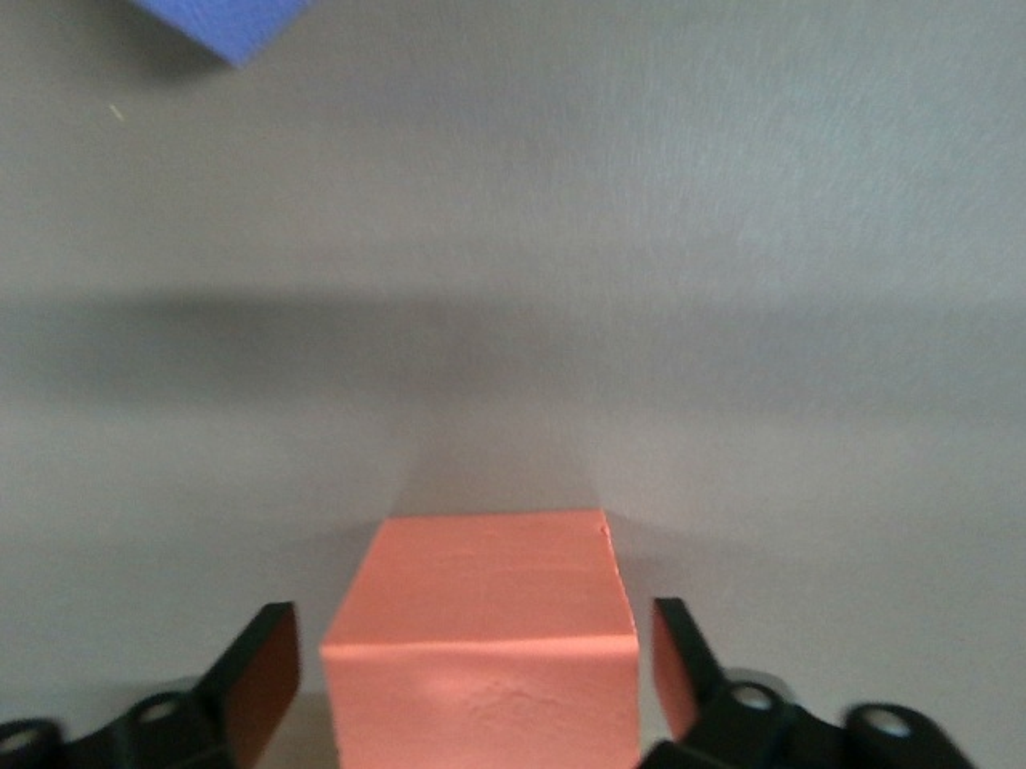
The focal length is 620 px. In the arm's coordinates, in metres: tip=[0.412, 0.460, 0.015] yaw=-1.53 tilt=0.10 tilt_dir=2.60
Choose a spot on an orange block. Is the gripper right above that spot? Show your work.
Orange block: at (481, 641)
Going straight down, the gripper lands at: (476, 612)
Error right in the image ~ 0.006 m
Error up in the image ~ 0.021 m, ignoring height (the point only appears below the landing spot because of the viewpoint)
Image right, in the arm's axes = (cos(yaw), sin(yaw)) = (cos(-1.53), sin(-1.53)) = (0.041, -0.999)
Image up, in the arm's axes = (-sin(yaw), cos(yaw)) = (0.999, 0.041)
Move = error right * image right + error up * image up = 0.006 * (0.041, -0.999) + 0.021 * (0.999, 0.041) = (0.021, -0.005) m
Goal = tip + move = (0.412, 0.460) + (0.021, -0.005) = (0.433, 0.455) m
Length of the move = sqrt(0.021**2 + (-0.005)**2) = 0.022 m
Lined up (within 0.02 m)? 0.022 >= 0.02, so no
